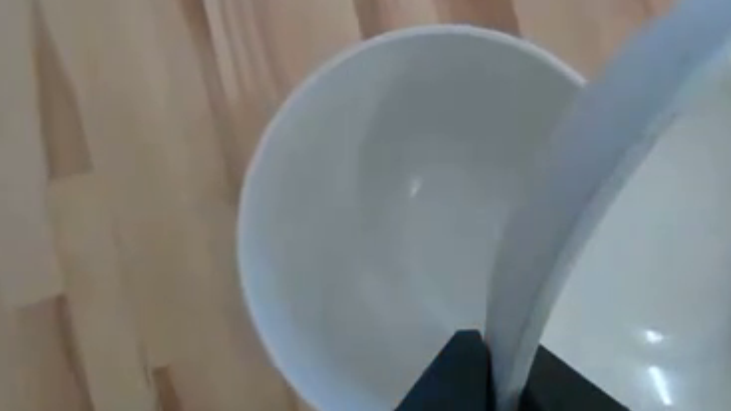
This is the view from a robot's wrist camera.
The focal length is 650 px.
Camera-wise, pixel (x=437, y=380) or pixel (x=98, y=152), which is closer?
Pixel (x=437, y=380)
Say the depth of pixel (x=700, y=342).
13.6 cm
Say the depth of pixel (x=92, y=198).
39.9 cm
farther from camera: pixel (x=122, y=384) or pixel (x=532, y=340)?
Pixel (x=122, y=384)
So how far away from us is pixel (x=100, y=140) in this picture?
39.8 cm
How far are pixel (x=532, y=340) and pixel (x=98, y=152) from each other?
36.9 cm
